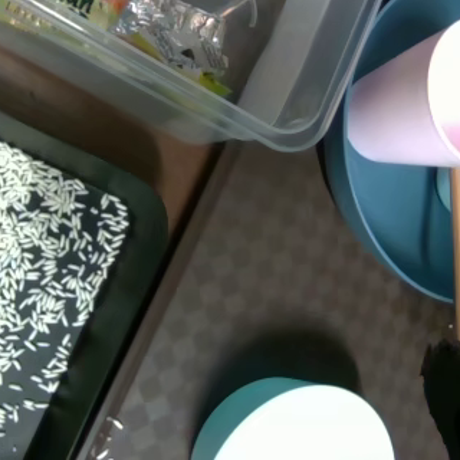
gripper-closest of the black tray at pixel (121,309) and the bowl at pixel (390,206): The black tray.
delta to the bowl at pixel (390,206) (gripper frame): Right: 12.7 cm; down: 6.9 cm; forward: 21.2 cm.
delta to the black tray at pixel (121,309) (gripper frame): Left: 4.3 cm; down: 9.0 cm; forward: 12.9 cm.
